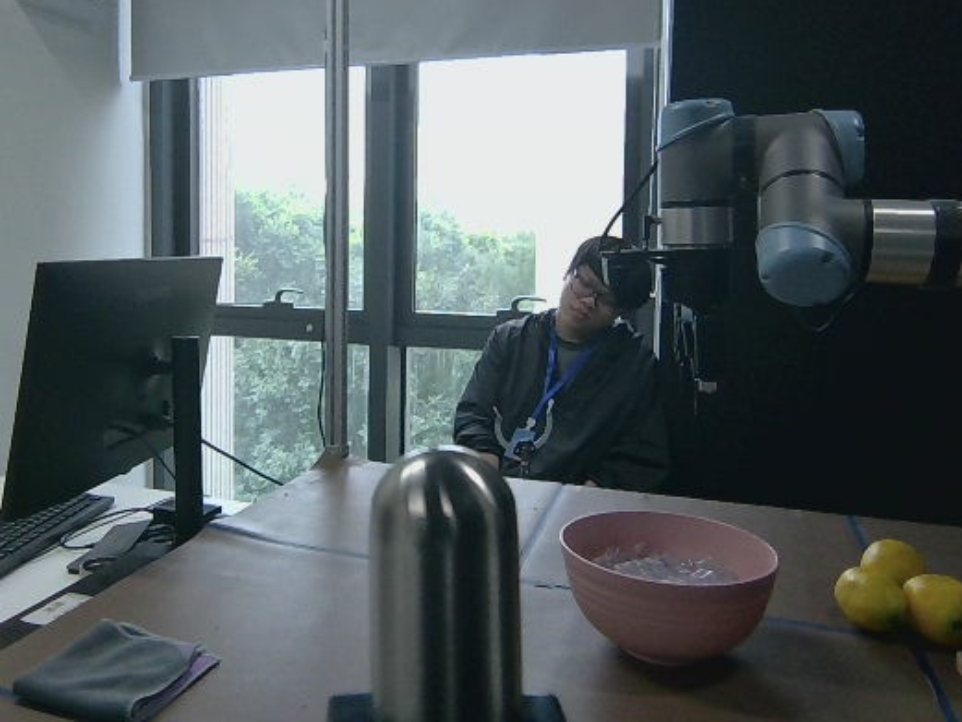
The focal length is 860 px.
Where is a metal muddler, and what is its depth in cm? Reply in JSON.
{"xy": [444, 584], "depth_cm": 12.4}
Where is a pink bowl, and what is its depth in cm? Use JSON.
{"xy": [661, 621], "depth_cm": 73.0}
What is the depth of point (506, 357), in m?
2.337
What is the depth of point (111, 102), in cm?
289.1
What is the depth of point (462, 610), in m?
0.123
